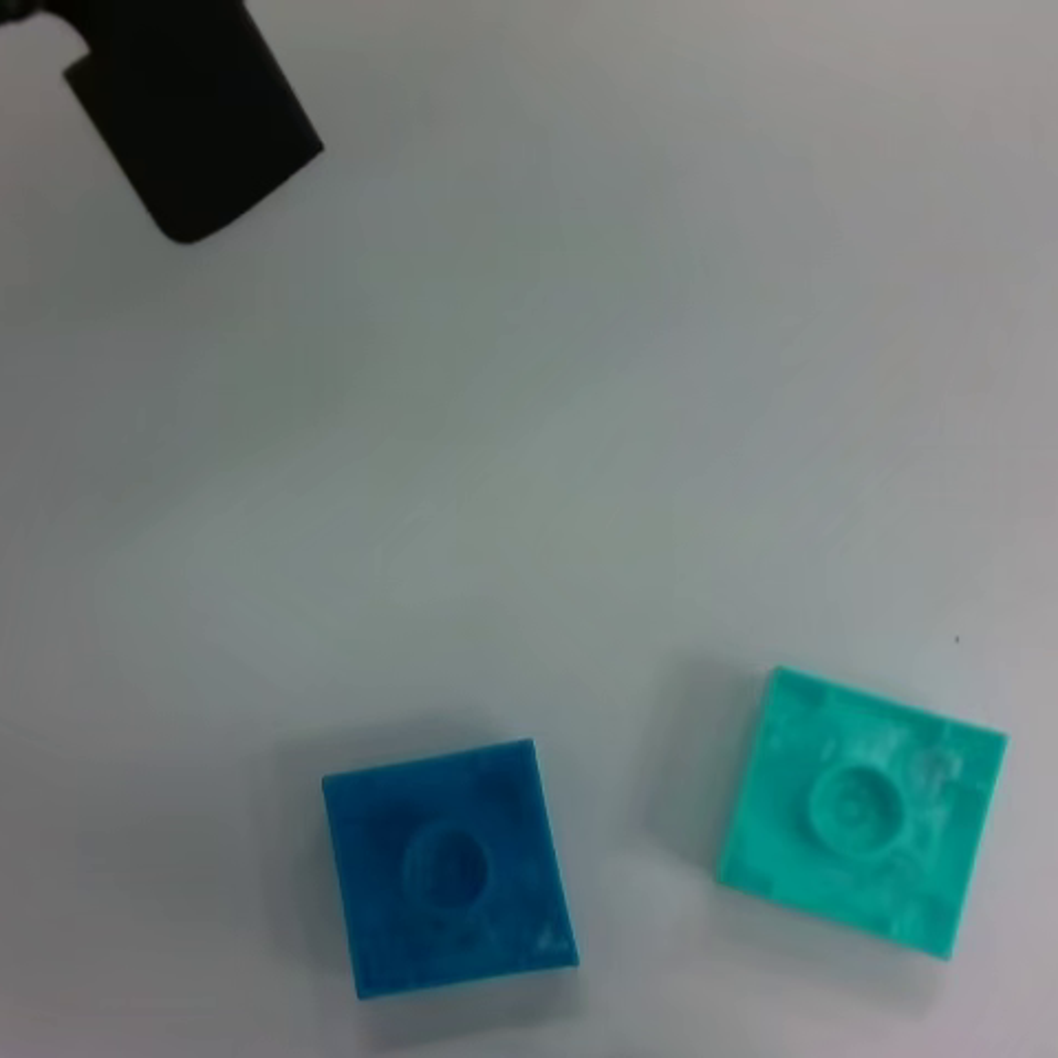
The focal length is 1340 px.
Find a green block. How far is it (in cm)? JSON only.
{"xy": [867, 792], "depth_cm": 18.7}
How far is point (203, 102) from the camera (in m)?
0.11
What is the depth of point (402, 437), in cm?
21.6
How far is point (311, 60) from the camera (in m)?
0.23
